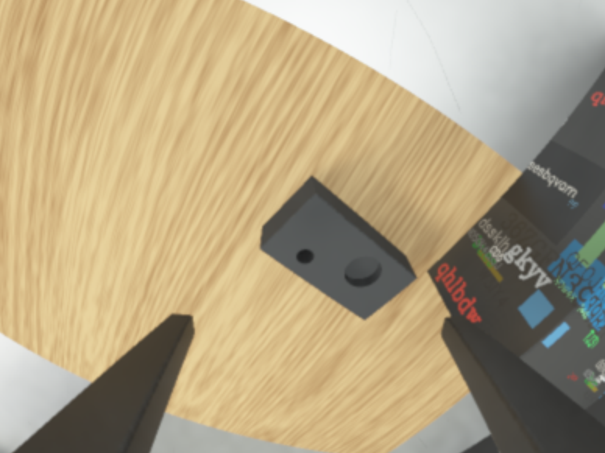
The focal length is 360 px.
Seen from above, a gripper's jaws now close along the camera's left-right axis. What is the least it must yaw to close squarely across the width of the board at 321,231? 43°.
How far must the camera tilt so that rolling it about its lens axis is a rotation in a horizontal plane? 30°.
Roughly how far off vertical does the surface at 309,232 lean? 90°.
